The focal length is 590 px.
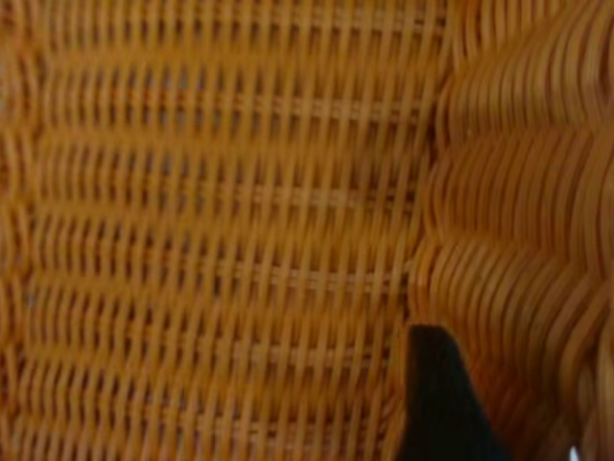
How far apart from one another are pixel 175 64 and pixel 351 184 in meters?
0.062

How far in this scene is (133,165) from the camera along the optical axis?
0.176m

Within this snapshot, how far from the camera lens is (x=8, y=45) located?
0.588 feet

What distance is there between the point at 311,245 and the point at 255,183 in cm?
2.4

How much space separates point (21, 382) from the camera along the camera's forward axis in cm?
19.1

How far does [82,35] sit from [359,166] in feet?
0.300

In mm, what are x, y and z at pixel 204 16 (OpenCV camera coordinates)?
(-31, -63, 168)

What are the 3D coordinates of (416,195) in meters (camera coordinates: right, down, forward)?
(0.029, -0.012, 0.162)

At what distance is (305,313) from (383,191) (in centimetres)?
4.2

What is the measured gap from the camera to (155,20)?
0.170m

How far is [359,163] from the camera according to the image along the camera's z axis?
6.48 inches

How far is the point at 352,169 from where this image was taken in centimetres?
16.5

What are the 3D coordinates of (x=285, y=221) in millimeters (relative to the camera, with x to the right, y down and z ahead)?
(-8, -5, 169)

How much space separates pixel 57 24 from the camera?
17.8 centimetres

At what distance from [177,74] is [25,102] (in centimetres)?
5.0

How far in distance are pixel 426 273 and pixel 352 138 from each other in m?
0.042

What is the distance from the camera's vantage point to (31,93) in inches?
7.16

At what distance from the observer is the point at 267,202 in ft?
0.556
